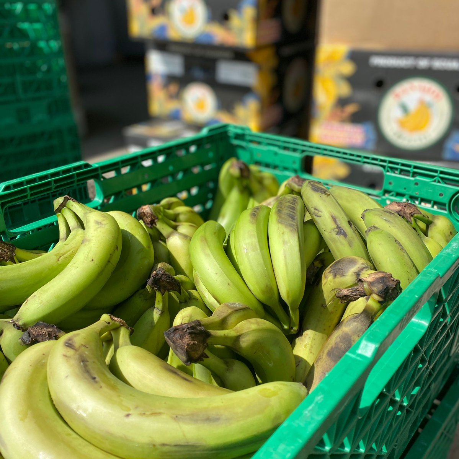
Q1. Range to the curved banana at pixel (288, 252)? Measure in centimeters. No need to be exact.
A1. 74 cm from the camera.

